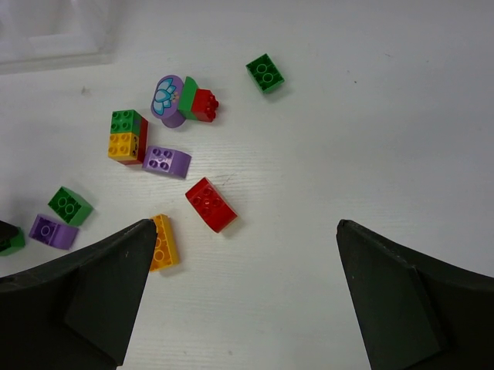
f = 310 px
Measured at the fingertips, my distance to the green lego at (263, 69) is 304mm.
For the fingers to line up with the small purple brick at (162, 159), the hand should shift 106mm left.
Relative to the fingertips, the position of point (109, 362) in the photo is lower.
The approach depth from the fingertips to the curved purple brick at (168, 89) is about 270mm.
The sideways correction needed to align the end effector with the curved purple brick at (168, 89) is 101mm left.
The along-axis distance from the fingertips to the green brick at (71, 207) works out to 155mm.
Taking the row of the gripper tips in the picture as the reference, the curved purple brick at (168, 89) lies above it.
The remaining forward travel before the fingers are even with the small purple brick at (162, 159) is 195mm.
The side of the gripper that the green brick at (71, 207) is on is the left.
